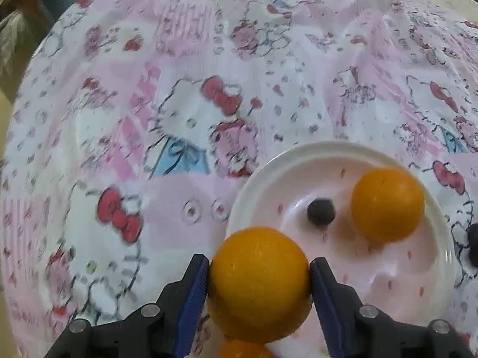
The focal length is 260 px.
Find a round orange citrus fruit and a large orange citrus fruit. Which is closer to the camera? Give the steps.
Round orange citrus fruit: at (387, 198), depth ≈ 17.2 cm
Large orange citrus fruit: at (258, 301), depth ≈ 9.7 cm
Comparison: 9.7 < 17.2
Closer to the camera: large orange citrus fruit
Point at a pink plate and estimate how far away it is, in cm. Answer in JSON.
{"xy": [407, 276], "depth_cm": 19.0}
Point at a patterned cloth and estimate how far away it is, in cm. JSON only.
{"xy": [184, 73], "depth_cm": 26.5}
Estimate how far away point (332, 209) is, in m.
0.201
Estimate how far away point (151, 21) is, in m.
0.279
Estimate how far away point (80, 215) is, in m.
0.163
